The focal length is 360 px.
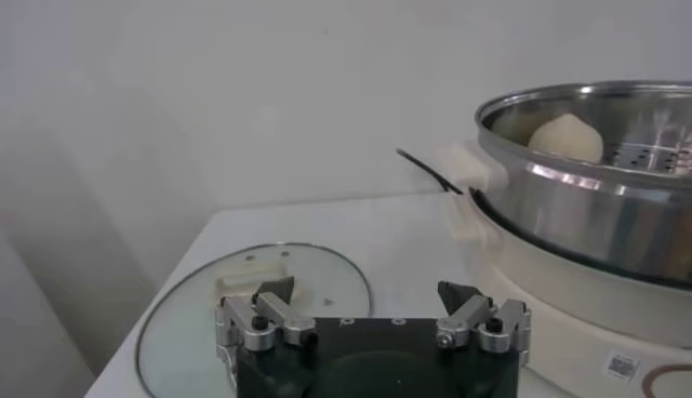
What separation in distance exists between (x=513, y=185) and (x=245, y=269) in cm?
31.8

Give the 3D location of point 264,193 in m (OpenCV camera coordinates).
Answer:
(-0.153, -0.014, 0.651)

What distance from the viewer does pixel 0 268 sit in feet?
1.774

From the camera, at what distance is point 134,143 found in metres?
0.612

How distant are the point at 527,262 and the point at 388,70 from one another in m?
0.380

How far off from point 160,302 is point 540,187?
1.541 feet

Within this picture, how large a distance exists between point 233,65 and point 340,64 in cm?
16.7

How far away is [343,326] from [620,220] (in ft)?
0.607

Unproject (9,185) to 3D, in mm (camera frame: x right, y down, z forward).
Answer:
(-622, -28, 647)

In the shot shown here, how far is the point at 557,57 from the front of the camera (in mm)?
543

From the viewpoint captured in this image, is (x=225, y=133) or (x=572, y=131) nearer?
(x=572, y=131)

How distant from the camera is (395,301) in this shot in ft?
1.379

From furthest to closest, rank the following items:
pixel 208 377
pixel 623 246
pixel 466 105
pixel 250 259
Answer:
pixel 466 105, pixel 250 259, pixel 208 377, pixel 623 246

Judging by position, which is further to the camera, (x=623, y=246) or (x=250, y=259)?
(x=250, y=259)

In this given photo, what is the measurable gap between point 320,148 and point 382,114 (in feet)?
0.391

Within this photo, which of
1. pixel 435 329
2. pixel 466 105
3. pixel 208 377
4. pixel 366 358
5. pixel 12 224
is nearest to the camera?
pixel 366 358

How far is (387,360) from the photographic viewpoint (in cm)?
13.6

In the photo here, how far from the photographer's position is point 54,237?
69.8 cm

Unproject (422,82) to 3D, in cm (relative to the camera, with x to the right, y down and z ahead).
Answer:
(11.7, -18.6, 56.0)

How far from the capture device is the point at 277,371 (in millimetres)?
130

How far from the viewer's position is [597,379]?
0.271m

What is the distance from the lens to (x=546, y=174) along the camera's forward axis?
24.3cm

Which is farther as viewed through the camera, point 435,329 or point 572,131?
point 572,131
